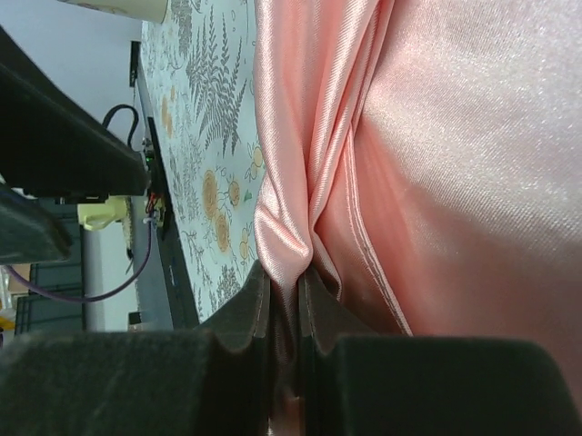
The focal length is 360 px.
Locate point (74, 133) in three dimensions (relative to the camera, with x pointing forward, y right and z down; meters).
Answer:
(0.122, -0.075, -0.030)

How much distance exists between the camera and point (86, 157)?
0.415 feet

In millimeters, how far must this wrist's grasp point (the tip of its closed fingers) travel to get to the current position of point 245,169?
89

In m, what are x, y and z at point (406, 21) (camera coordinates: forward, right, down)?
(0.104, 0.034, -0.059)

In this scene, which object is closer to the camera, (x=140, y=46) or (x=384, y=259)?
(x=384, y=259)

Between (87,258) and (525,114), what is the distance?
2889 mm

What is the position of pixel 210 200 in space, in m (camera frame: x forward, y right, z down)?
(0.283, -0.064, -0.017)

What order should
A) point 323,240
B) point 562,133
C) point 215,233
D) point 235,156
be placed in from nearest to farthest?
point 562,133 → point 323,240 → point 235,156 → point 215,233

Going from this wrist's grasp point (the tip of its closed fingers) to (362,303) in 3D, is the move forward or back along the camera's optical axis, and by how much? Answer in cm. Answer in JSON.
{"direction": "back", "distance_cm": 2.5}

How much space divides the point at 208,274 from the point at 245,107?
0.147m

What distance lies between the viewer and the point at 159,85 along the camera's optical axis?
0.465 meters

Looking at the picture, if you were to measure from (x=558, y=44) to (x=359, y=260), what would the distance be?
7.8 cm

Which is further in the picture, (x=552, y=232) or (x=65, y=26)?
(x=65, y=26)

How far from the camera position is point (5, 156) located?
137 mm

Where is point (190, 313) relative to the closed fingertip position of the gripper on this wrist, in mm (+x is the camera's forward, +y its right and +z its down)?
(217, -102, 75)

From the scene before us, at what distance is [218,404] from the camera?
40mm

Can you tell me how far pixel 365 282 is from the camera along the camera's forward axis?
0.122m

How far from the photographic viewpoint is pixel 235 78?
0.741ft

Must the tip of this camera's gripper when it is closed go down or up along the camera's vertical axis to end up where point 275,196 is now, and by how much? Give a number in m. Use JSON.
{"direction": "up", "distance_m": 0.028}

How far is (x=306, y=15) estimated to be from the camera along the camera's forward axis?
11.0 cm

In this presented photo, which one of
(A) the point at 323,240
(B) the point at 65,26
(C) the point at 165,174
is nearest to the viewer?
(A) the point at 323,240

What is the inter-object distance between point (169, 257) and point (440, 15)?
415 millimetres

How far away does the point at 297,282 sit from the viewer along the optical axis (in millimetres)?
117

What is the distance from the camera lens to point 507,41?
0.261 ft

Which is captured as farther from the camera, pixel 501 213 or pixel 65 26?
pixel 65 26

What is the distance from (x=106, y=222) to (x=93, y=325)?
175.1cm

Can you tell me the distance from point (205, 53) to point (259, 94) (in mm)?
197
